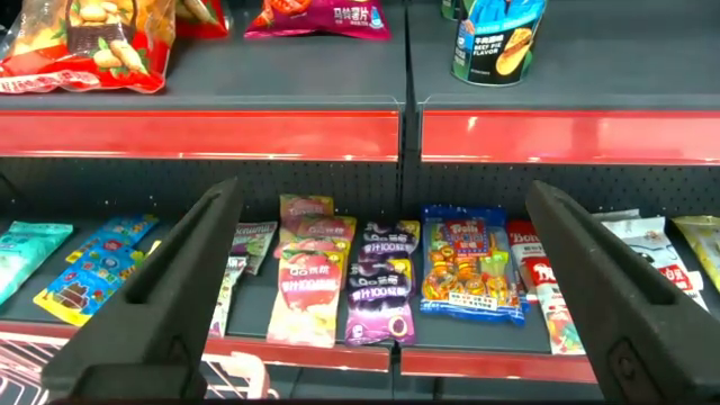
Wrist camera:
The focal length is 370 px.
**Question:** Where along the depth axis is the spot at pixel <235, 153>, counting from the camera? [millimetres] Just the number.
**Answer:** 308

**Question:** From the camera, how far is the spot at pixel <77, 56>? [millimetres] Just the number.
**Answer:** 328

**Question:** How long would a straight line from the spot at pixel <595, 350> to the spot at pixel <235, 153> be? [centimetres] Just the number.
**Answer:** 28.4

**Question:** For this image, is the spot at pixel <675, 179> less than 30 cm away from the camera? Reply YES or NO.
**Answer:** NO

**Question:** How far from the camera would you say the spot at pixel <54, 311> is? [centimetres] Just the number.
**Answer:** 66.4

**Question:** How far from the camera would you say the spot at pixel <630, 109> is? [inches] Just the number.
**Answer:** 10.4

